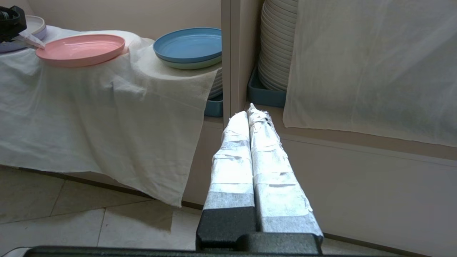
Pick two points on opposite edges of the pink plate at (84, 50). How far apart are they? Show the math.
Actual size ≈ 19.6 cm
Opposite edges: (37, 56), (124, 46)
Apparent size = √((124 - 37)² + (56 - 46)²) = 88 px
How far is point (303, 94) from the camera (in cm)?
47.4
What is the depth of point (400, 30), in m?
0.375
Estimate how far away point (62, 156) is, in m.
0.572
